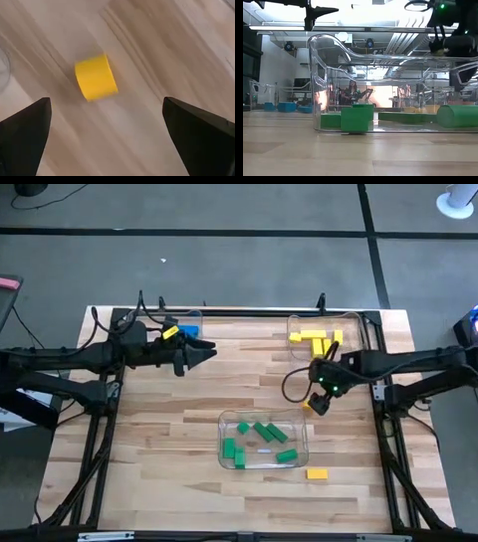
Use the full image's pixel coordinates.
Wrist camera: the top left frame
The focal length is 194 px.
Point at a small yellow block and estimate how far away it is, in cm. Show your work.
Pixel: (96, 77)
Endpoints: (88, 58), (101, 97)
Size in pixels = √((101 - 88)² + (97 - 58)²) = 41 px
Real size ≈ 3.6 cm
Distance from the camera = focal length × real size / size in pixels = 194 × 3.6 / 41 = 17.0 cm
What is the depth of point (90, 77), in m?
0.165
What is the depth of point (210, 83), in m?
0.173
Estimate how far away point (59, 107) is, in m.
0.193
